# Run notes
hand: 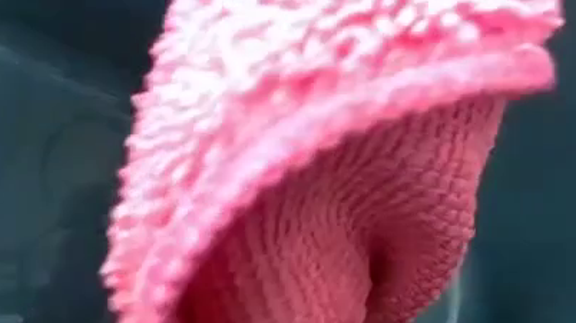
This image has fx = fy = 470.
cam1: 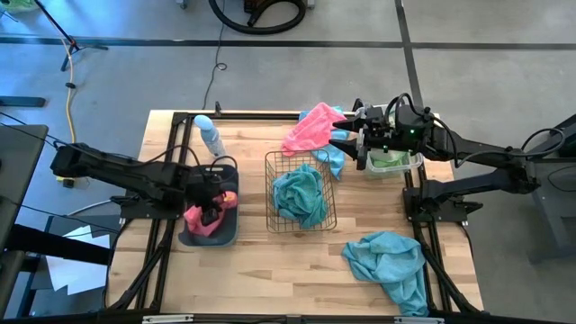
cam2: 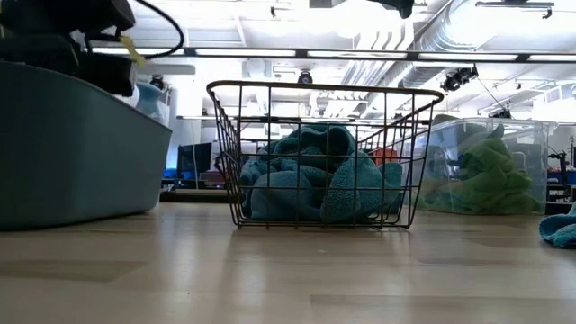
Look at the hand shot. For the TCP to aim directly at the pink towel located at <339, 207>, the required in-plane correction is 0.5 cm right and 3.6 cm up.
